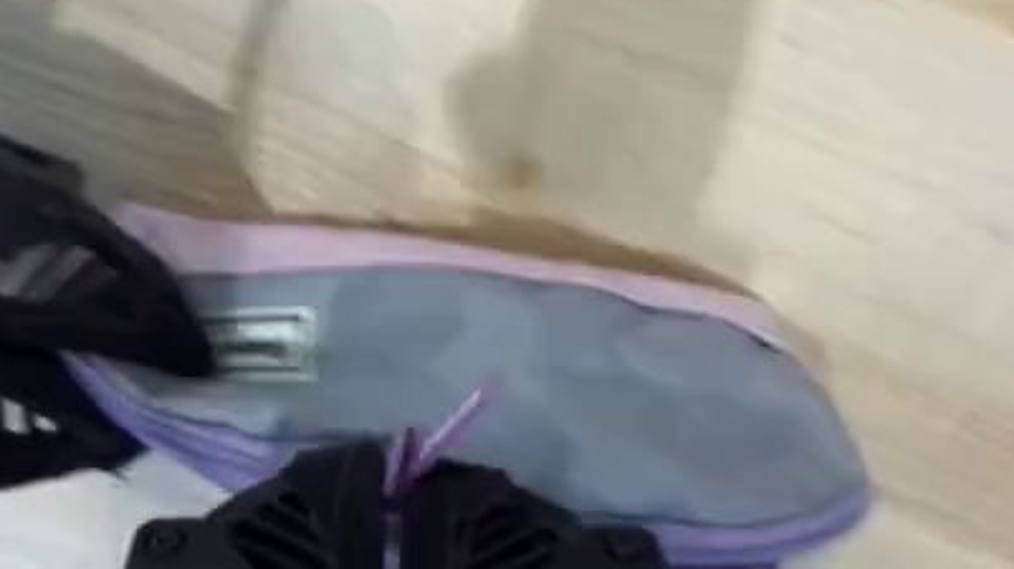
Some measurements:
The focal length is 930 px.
the small white label span across:
2cm
longest extent of the small white label:
3cm
